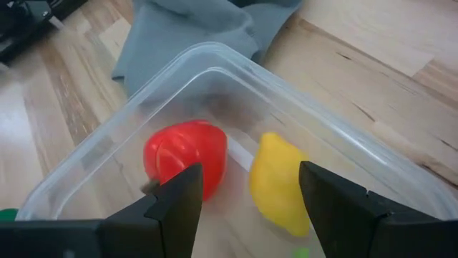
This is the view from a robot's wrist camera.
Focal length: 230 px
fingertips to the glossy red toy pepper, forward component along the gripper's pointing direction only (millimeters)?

35

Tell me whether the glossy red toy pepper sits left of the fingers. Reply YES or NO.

YES

